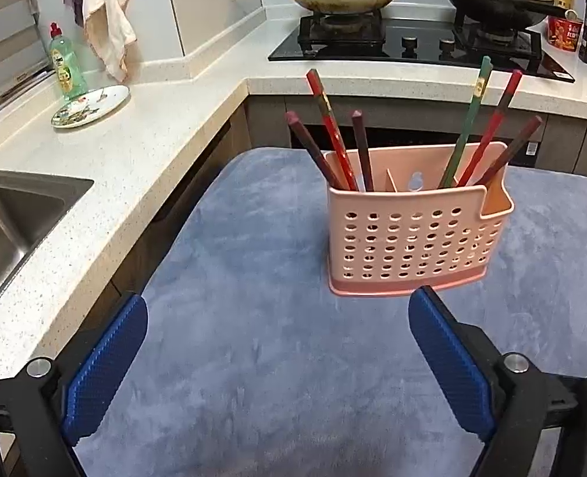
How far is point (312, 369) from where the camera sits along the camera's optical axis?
13.03 inches

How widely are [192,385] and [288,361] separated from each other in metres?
0.098

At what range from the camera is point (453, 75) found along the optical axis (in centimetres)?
63.7

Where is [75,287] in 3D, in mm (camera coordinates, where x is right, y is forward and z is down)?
(-240, 344, 62)

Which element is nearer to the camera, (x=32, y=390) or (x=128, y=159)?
(x=32, y=390)

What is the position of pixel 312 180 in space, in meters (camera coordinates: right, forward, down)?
(0.028, 0.530, -0.087)

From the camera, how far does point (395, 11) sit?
98.7cm

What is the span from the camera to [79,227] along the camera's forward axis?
0.414m

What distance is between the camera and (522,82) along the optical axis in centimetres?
60.1

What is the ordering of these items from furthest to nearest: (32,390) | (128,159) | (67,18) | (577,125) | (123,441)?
(67,18)
(577,125)
(128,159)
(123,441)
(32,390)

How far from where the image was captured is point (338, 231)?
0.322 metres

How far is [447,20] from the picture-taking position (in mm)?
950

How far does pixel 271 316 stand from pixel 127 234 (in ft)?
0.703

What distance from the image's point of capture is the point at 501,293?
0.360m

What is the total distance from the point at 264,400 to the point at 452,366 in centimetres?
26.1

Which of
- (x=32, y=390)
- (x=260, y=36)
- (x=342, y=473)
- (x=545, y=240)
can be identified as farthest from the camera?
(x=260, y=36)

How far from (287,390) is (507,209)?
0.888 ft

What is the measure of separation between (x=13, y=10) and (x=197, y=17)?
54.3 centimetres

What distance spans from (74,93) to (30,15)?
0.965ft

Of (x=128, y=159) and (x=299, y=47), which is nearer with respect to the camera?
(x=128, y=159)

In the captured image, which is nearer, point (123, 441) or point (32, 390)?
point (32, 390)

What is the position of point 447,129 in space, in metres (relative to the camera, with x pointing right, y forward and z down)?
(0.335, 0.696, -0.225)

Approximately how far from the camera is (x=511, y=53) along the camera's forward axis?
0.697m
